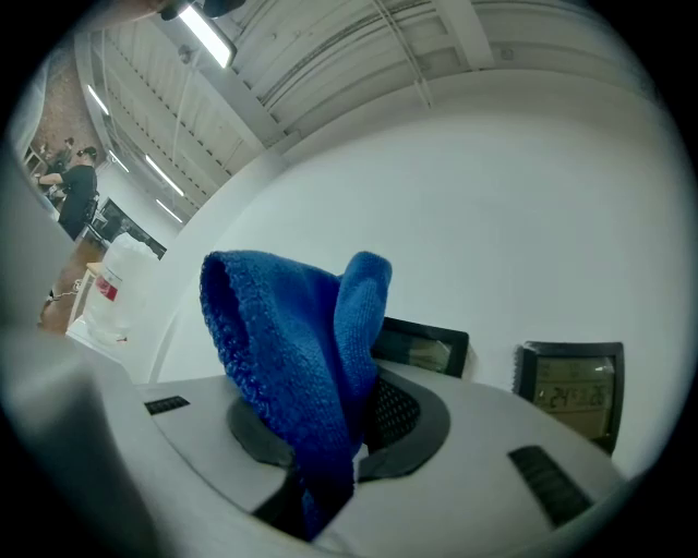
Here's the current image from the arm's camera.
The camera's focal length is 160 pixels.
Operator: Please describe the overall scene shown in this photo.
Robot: A wide-angle camera view shows a blue item held up at a gripper in front of a plain white wall, with two dark-framed digital displays nearby. People stand in the background at the left, near a white bag with a red label. Long ceiling lights and exposed white beams are visible overhead.
Operator: Does the cloth at (293, 366) fall at a range of less than 9.4 centimetres from the camera?
Robot: Yes.
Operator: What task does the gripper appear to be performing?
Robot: Holding a blue cloth
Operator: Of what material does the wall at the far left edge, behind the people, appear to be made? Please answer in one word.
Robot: Brick
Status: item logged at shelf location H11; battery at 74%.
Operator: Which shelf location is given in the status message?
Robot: The shelf location given is H11.
